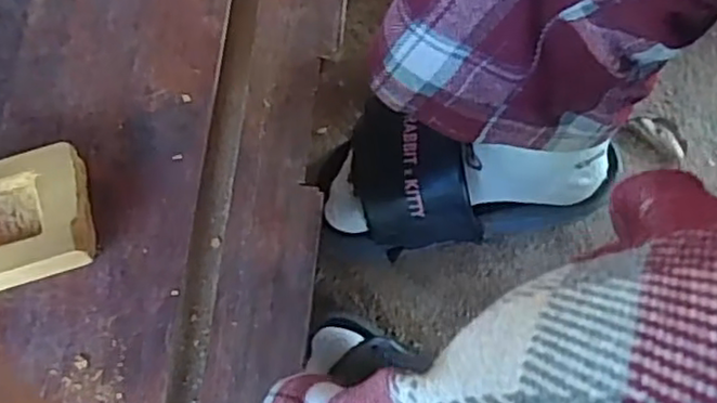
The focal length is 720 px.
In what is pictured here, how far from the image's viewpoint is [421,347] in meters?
0.577

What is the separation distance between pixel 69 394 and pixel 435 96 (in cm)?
26.9

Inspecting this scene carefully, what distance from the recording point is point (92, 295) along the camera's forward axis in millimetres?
404

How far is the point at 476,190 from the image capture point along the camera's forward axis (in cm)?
53.8

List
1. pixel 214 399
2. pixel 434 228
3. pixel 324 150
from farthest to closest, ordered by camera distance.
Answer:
pixel 324 150 > pixel 434 228 > pixel 214 399

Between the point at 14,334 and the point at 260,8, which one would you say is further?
the point at 260,8

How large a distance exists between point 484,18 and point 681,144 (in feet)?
1.146

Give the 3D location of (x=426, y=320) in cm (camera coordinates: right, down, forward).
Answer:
(5.5, 9.6, 58.5)

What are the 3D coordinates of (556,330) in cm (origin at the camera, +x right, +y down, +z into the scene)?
(2.8, 1.8, 10.1)

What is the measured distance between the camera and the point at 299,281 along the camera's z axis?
16.08 inches

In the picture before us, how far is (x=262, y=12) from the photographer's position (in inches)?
18.22

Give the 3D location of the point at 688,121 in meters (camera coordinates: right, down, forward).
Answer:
(0.293, -0.071, 0.648)

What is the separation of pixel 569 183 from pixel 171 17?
0.308 meters

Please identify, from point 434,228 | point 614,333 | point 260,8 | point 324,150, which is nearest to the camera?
point 614,333

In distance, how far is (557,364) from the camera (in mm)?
97

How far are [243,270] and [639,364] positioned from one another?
33.9 cm

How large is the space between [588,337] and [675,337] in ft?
0.037

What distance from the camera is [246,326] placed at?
40.0 cm

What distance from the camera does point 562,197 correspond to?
0.561 m

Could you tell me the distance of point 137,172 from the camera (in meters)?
0.424

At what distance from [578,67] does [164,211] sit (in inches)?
9.96

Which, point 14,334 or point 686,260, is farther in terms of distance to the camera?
point 14,334
